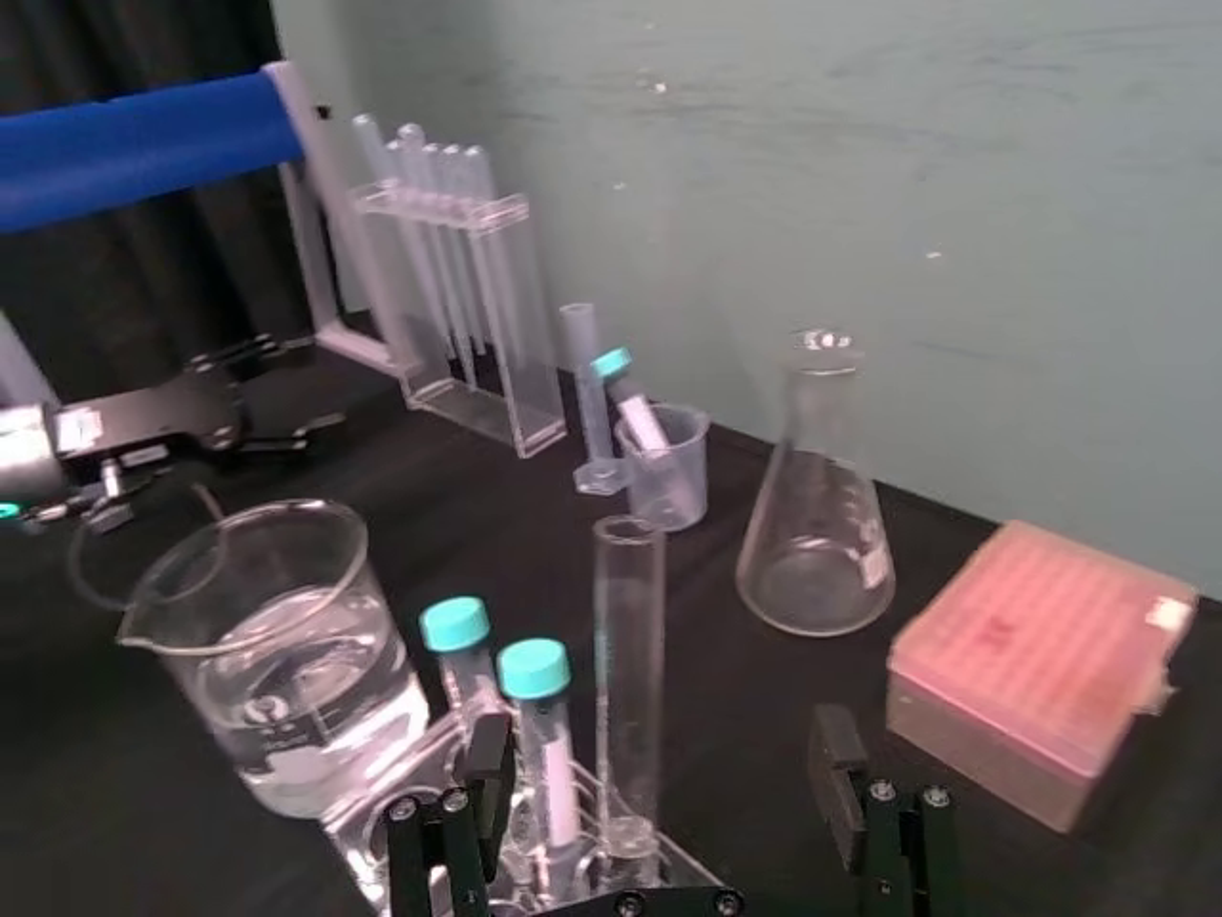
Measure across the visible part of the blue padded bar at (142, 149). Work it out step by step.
True size ≈ 7.2 cm
Edges: (132, 96), (152, 195)
Size in the image = sqrt((152 - 132)^2 + (195 - 96)^2) = 101 px
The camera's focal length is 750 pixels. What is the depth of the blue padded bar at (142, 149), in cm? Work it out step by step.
Distance from the camera = focal length * true size / size in the image = 750 * 7.2 / 101 = 53.5 cm
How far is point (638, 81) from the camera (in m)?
0.785
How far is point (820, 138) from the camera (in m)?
0.682
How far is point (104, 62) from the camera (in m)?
0.846
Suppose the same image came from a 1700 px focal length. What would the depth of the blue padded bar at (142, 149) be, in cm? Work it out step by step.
Distance from the camera = focal length * true size / size in the image = 1700 * 7.2 / 101 = 121.2 cm
